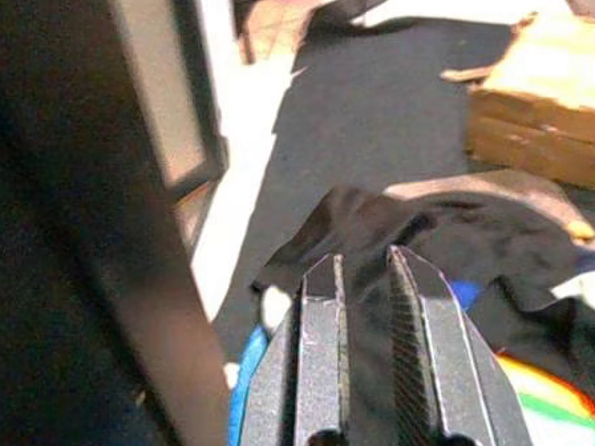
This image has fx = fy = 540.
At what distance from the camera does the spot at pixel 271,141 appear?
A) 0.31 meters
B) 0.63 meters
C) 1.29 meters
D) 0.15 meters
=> C)
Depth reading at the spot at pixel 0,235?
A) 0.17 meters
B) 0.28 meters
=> A)
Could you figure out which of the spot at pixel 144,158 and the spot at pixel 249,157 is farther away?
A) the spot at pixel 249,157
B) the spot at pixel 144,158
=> A)
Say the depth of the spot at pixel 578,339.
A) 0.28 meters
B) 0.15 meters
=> A)
